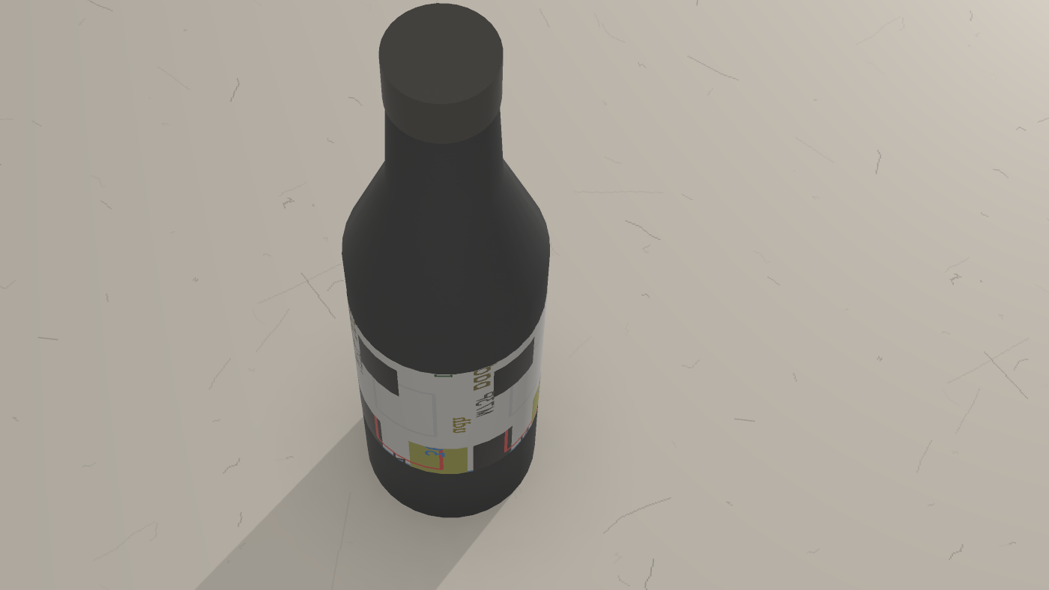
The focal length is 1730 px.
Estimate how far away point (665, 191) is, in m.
0.673
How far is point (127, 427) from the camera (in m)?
0.619
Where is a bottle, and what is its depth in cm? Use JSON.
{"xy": [446, 275], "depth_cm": 46.9}
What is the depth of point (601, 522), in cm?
60.7
